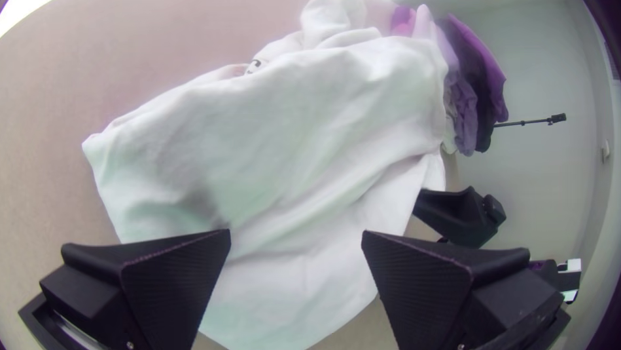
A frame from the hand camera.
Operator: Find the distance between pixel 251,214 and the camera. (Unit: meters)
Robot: Estimated at 0.123 m.
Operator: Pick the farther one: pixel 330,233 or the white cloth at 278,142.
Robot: Pixel 330,233 is more distant.
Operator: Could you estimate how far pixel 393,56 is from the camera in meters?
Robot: Roughly 0.148 m.
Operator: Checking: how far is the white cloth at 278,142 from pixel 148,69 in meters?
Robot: I'd say 0.106 m.
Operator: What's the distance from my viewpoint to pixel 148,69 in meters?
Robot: Close to 0.110 m.
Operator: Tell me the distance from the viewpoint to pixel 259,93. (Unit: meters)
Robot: Looks like 0.103 m.
